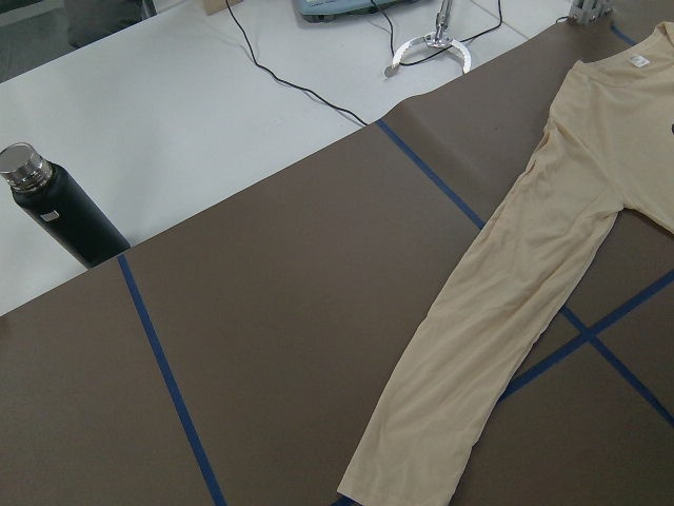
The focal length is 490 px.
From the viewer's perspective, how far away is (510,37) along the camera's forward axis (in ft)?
3.08

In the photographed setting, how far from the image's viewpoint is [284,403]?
512 millimetres

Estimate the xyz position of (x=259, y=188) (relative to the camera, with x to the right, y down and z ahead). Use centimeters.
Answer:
(-10.7, -9.3, 67.0)

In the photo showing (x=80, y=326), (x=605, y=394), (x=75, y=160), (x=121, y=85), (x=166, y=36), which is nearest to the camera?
(x=605, y=394)

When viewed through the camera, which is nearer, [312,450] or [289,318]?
[312,450]

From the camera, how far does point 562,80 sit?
714 mm

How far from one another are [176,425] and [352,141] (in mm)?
430

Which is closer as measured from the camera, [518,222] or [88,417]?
[88,417]

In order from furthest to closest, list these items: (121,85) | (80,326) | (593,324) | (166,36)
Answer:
1. (166,36)
2. (121,85)
3. (80,326)
4. (593,324)

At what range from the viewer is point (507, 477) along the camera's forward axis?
0.45 metres

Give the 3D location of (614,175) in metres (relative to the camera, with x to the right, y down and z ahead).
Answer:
(0.346, -0.100, 0.611)

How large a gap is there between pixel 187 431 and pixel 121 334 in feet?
0.49

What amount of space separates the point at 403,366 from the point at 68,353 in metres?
0.39

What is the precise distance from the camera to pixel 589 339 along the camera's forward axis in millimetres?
510

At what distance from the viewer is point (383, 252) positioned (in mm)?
594

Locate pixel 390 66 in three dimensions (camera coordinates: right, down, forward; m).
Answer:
(0.098, -0.353, 0.916)

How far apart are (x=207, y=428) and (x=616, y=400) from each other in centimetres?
40.8

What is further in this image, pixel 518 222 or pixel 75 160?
pixel 75 160

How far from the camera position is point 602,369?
49.2 centimetres

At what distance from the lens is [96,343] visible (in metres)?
0.57

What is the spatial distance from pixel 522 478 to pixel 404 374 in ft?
0.47

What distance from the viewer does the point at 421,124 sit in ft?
2.29

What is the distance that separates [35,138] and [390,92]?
687mm
